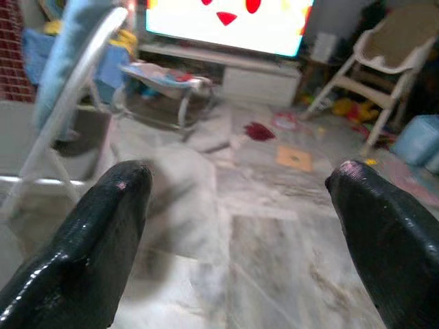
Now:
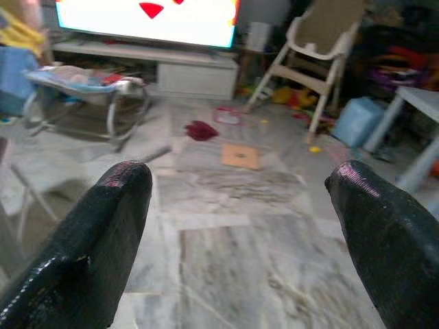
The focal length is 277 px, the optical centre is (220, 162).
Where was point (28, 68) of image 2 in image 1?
[122, 63]
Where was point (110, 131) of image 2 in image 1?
[181, 121]
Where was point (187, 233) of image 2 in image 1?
[239, 218]
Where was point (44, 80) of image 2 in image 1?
[135, 73]
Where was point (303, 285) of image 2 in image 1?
[344, 283]
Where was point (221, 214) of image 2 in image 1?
[272, 208]
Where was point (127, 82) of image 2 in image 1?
[199, 81]
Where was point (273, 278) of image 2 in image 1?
[315, 271]
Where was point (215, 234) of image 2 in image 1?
[264, 224]
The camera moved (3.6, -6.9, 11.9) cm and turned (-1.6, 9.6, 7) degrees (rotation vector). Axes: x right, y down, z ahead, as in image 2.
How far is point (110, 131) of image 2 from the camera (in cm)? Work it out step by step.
In image 1: (181, 121)
Lens distortion: small
Corrected for the turn = (181, 121) rotated by (1.6, -9.6, -7) degrees = (126, 119)
Parallax in x = 126 - 110 = 16 px
Pixels from centre = 126 - 220 = -94 px
Depth = (focal length * move right - pixels from centre * move ahead) / parallax = (277 * 3.6 - (-94) * 11.9) / 16 = (997.2 - (-1118.6)) / 16 = 2115.8 / 16 = 132.2 cm
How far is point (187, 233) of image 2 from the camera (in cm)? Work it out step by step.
In image 1: (239, 218)
Lens distortion: small
Corrected for the turn = (239, 218) rotated by (1.6, -9.6, -7) degrees = (199, 210)
Parallax in y = 210 - 233 = -23 px
Pixels from centre = 210 - 162 = 48 px
Depth = (focal length * move down - pixels from centre * move ahead) / parallax = (277 * (-6.9) - 48 * 11.9) / (-23) = (-1911.3 - 571.2) / (-23) = -2482.5 / (-23) = 107.9 cm
